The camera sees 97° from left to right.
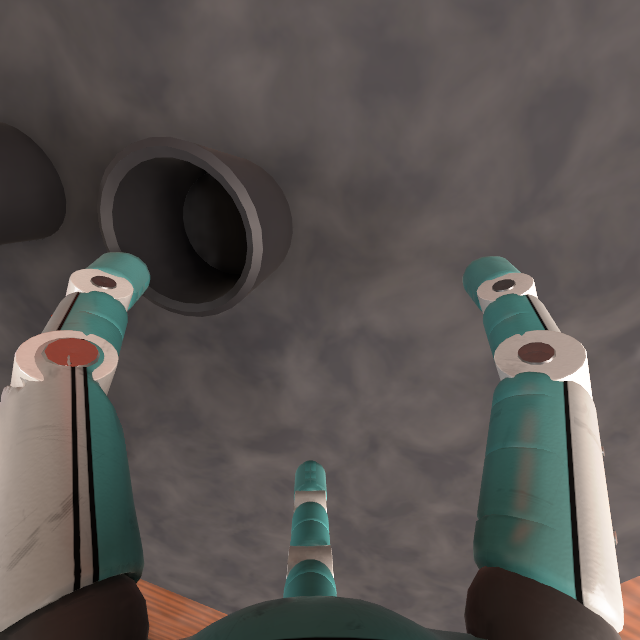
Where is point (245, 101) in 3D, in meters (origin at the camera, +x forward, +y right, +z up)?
(0.133, -0.035, 0.103)

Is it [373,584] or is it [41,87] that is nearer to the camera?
[41,87]

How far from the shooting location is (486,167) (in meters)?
0.134

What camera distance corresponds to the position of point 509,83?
121 millimetres

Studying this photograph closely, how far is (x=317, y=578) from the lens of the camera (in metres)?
0.100

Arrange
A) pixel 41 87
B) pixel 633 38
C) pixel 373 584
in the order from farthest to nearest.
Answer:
1. pixel 373 584
2. pixel 41 87
3. pixel 633 38

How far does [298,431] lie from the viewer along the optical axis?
0.703ft

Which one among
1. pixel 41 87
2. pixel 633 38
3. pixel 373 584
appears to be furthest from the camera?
pixel 373 584

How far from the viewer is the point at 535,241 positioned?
145mm

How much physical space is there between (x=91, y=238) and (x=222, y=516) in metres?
0.259

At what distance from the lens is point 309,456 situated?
22.4 centimetres

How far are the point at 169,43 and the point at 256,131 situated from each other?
50mm

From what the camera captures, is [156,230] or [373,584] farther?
[373,584]

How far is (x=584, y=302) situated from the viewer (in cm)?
15.5

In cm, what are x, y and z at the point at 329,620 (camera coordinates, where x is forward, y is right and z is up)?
(2.6, 0.1, -2.7)

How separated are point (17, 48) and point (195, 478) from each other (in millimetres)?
293

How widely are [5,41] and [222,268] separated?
0.139 metres

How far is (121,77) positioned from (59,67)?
0.031 metres

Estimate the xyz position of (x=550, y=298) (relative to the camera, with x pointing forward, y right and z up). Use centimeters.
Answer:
(15.6, 12.7, 1.2)

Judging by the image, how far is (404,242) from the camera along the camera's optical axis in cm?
15.1

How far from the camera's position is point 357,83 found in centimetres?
12.6

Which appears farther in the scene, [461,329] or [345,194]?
[461,329]

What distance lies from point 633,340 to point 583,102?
13.0cm
